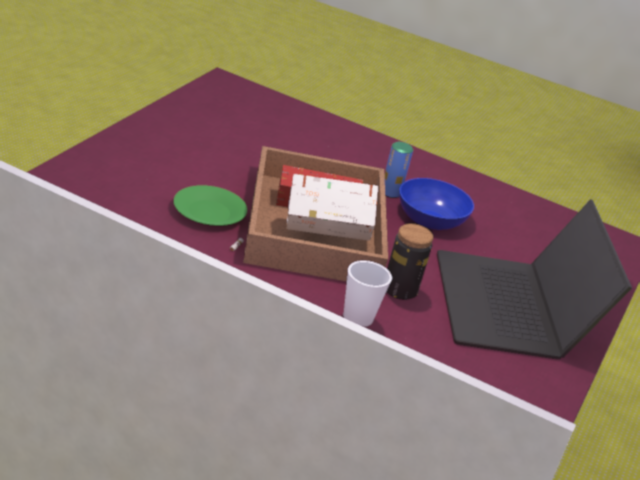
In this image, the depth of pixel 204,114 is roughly 9.5 feet.
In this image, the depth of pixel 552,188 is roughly 15.5 feet.
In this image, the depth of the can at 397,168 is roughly 8.8 feet.
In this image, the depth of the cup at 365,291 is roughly 7.2 feet.
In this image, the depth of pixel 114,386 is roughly 7.3 feet.
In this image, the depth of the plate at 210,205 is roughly 8.3 feet.
